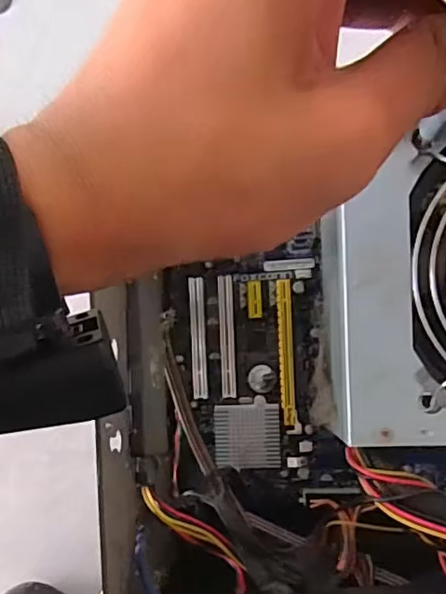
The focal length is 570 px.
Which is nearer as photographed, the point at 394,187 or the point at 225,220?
the point at 225,220

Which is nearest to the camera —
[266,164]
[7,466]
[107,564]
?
[266,164]

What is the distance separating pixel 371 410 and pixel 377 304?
4.3 centimetres

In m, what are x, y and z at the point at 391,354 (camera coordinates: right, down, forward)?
(0.068, 0.025, 0.238)

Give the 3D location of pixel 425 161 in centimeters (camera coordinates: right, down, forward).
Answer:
(8.0, -5.2, 24.8)

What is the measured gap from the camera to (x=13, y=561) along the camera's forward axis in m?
0.43

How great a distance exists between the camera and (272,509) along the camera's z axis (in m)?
0.39

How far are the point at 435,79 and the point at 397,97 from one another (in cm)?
1.6

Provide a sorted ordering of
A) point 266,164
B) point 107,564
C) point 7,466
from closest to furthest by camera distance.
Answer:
point 266,164 → point 107,564 → point 7,466

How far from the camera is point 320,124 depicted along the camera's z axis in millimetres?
130

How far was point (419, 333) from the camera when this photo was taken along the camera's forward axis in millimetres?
239

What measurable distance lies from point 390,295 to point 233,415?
0.19 meters

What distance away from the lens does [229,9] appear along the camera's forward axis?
12.4cm

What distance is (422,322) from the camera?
23.9 centimetres

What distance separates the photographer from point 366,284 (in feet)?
0.80

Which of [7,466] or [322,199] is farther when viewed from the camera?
[7,466]

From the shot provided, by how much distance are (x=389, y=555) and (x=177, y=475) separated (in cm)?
13.8

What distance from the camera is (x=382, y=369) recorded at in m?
0.24

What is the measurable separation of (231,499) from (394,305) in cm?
18.4

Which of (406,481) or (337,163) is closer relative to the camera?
(337,163)

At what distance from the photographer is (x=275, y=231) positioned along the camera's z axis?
14.6 centimetres

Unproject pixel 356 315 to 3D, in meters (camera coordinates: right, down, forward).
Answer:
(0.054, 0.009, 0.242)

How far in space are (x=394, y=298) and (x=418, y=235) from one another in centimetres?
2.7
